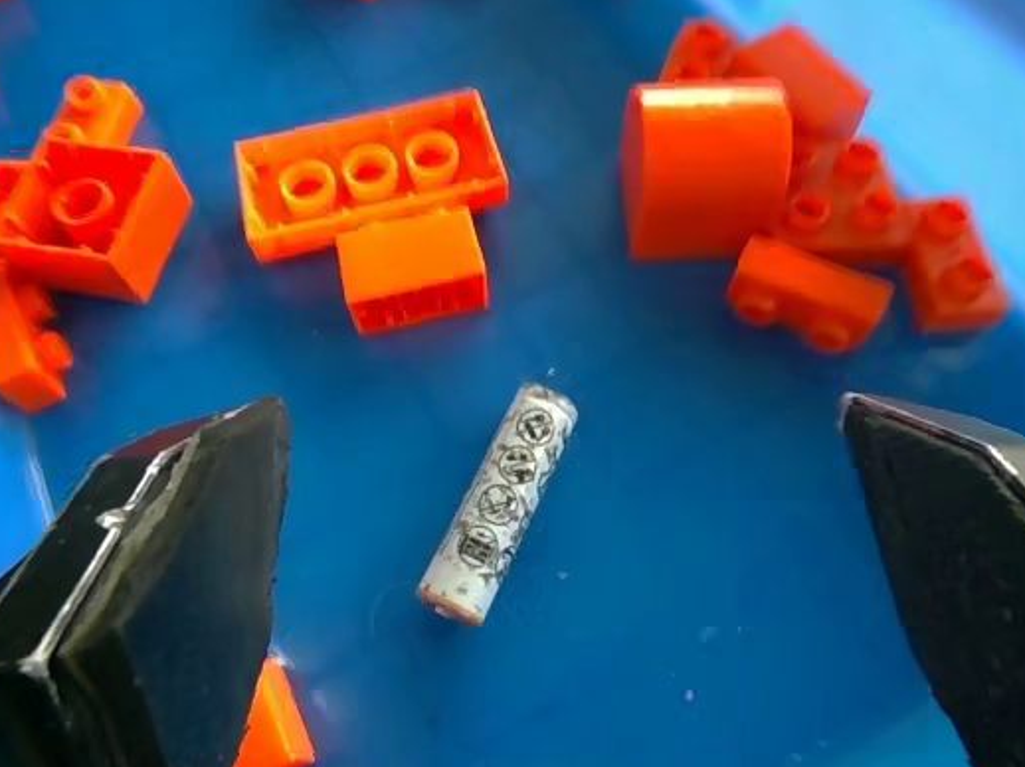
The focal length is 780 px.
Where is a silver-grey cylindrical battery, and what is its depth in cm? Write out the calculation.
Pixel: (473, 558)
Edge pixels: (444, 615), (557, 391)
Span in pixels = sqrt((557 - 444)^2 + (615 - 391)^2) = 251 px
Real span: about 4.9 cm
Depth = focal length * real span / span in pixels = 780 * 4.9 / 251 = 15.2 cm
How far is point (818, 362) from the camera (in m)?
0.167
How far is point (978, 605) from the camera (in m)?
0.071
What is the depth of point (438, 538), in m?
0.155
